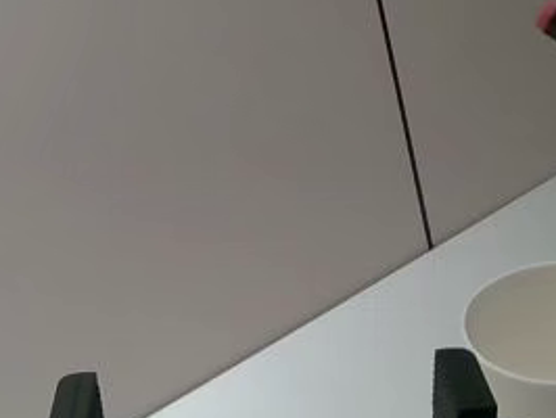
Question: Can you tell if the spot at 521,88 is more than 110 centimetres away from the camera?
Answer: nope

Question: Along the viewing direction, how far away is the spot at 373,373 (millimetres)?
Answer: 533 millimetres

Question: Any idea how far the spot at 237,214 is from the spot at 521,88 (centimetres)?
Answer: 26.2 centimetres

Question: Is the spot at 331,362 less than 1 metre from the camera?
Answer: yep

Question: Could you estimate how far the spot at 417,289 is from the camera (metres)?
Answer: 0.600 metres

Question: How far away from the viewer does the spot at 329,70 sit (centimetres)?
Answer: 55.5 centimetres

